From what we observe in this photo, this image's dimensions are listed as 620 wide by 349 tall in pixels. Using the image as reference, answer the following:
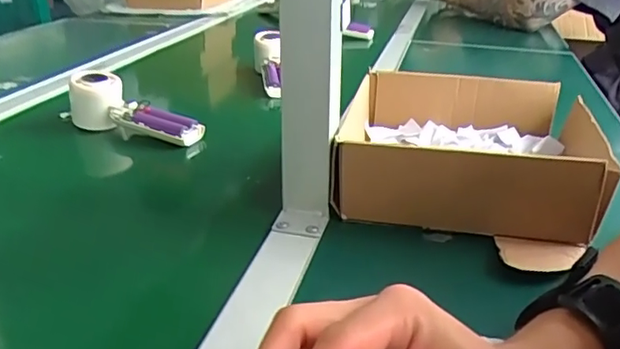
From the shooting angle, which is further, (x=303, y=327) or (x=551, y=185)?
(x=551, y=185)

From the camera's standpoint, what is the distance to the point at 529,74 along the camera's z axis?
1.134 meters

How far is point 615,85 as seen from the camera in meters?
1.268

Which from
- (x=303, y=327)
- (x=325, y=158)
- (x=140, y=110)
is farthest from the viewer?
(x=140, y=110)

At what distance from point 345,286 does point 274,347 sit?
18.9cm

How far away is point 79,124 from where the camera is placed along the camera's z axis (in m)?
0.638

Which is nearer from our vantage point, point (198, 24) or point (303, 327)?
point (303, 327)

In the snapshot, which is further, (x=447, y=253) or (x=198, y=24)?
(x=198, y=24)

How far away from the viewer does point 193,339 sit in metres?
0.855

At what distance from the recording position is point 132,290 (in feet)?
2.599

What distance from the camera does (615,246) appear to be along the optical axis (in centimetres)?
33.1

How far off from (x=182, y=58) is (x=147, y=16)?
0.139m

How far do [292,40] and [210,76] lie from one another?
1013mm

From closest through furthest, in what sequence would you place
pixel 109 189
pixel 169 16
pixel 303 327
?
pixel 303 327, pixel 109 189, pixel 169 16

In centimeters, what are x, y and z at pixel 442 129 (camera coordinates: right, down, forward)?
(13.9, -4.7, 57.2)

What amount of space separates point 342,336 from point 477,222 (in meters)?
0.263

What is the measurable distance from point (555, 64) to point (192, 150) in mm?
814

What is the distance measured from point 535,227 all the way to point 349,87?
0.805 m

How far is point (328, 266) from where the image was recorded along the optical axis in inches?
15.99

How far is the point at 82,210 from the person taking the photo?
2.337 ft

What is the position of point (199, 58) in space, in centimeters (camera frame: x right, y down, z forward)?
(-26.0, -27.3, 128.6)

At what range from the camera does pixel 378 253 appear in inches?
16.59

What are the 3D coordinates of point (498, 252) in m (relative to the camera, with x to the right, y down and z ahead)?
(0.140, 0.058, 0.406)
